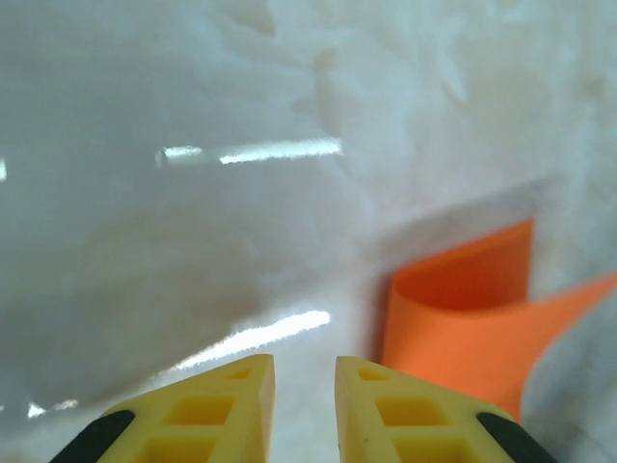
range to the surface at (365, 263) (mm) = 121
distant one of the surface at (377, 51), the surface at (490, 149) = surface at (490, 149)
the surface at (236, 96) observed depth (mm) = 90
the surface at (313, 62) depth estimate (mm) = 97
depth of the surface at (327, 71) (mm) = 99
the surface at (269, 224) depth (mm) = 102
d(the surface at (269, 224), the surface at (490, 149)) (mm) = 89
